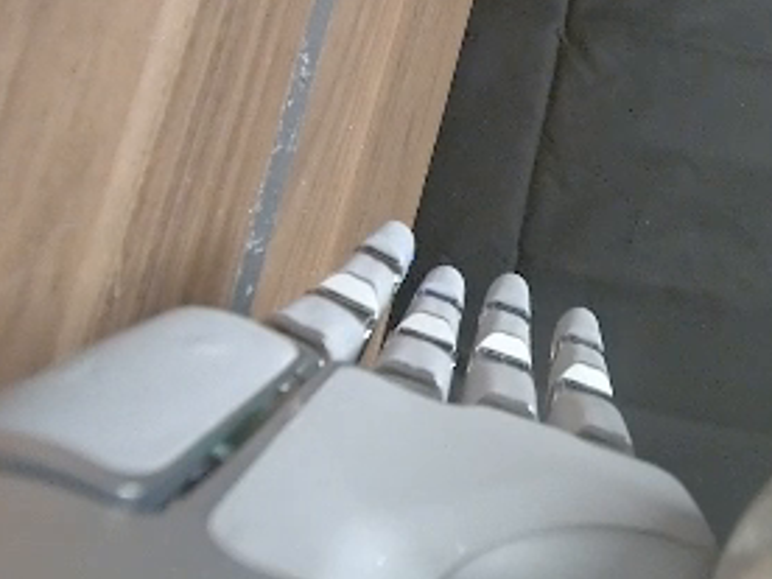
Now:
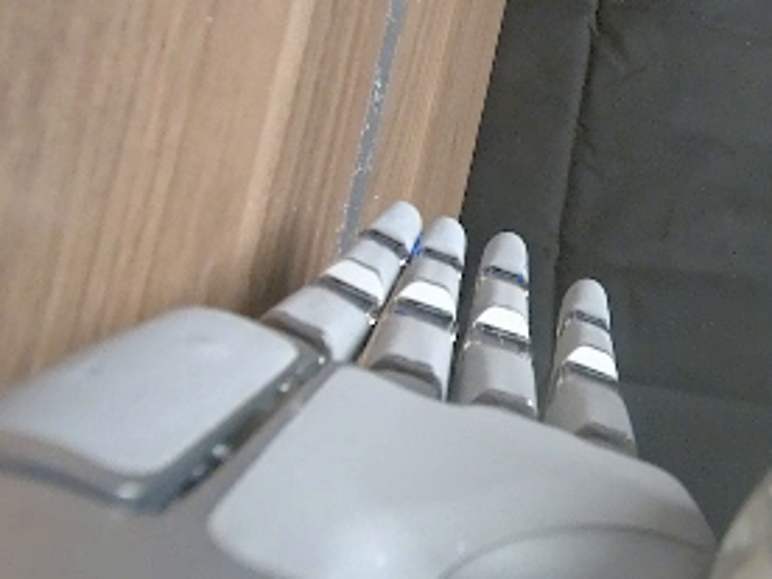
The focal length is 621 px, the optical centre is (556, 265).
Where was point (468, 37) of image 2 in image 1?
[425, 30]
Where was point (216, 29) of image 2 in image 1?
out of view
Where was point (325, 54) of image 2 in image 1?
[232, 13]
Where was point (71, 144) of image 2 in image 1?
out of view
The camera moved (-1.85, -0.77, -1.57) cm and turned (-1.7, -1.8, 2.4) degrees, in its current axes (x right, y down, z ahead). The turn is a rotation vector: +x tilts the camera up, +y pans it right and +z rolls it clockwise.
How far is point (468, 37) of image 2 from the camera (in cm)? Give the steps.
Match in image 1: (425, 30)
Lens distortion: small, but non-square pixels can throw off triangulation
Depth ≈ 40.0 cm
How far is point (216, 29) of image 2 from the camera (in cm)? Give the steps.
Match in image 1: out of view, so can't triangulate
Depth ≈ 14.1 cm
